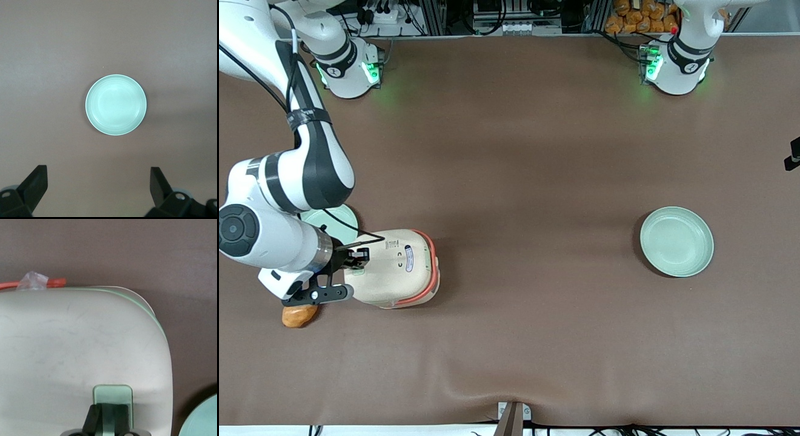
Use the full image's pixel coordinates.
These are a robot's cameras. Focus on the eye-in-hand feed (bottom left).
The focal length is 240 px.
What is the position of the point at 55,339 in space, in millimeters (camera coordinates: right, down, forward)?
(-34, 8, 161)

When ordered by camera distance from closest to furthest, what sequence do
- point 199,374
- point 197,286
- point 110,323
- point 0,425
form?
point 110,323
point 0,425
point 197,286
point 199,374

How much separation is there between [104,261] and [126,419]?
244mm

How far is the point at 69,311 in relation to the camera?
0.529 feet

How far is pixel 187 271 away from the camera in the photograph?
315mm

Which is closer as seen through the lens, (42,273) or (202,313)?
(202,313)

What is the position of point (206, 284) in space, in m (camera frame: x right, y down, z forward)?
(0.131, -0.057, 0.314)

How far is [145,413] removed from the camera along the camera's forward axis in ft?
0.541

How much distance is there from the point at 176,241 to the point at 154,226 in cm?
3.5

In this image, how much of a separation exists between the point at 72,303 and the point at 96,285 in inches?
7.09

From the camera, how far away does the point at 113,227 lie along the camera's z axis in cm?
32.0

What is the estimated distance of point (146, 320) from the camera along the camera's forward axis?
16.5 cm

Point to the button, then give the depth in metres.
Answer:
[112, 398], 0.161 metres

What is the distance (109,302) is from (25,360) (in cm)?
6.8

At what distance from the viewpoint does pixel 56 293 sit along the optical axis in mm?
173

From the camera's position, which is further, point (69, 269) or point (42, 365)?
point (69, 269)

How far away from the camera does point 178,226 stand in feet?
1.006

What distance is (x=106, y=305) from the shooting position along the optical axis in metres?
0.161
